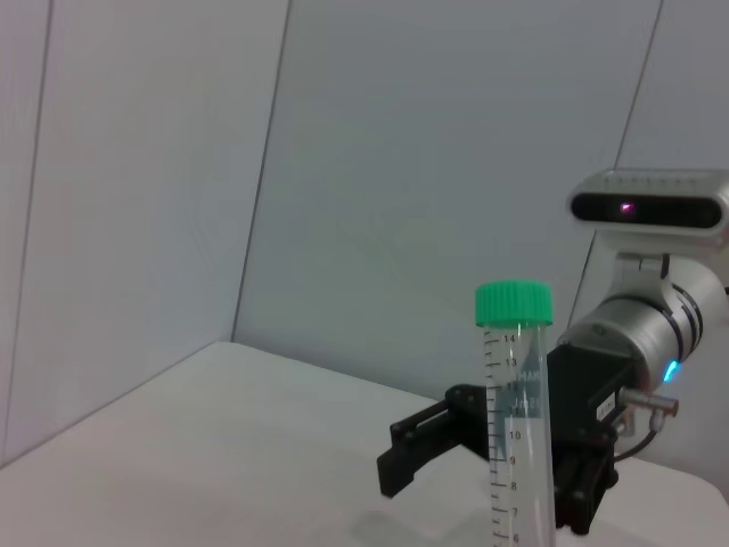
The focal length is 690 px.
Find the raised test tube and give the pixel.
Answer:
(518, 423)

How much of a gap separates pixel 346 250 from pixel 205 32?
0.971ft

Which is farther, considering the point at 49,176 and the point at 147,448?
the point at 147,448

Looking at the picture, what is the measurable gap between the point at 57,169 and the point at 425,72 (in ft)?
1.358

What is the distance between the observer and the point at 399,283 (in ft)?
2.624

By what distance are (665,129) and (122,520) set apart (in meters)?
0.604

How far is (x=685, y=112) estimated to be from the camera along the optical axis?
69.2cm

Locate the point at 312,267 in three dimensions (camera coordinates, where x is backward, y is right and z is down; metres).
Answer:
(-0.820, -0.052, -0.011)

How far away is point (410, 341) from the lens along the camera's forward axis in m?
0.811

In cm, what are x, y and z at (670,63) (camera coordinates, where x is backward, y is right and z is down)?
(-68.7, 30.7, -20.9)

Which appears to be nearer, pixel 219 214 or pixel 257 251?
pixel 219 214

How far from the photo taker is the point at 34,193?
0.455 meters

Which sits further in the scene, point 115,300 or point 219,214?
point 219,214

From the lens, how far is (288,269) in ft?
2.717

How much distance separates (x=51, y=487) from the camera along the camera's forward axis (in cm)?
48.8

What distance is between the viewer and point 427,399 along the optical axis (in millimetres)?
804

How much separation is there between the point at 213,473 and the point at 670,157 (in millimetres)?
531

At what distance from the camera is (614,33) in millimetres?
694
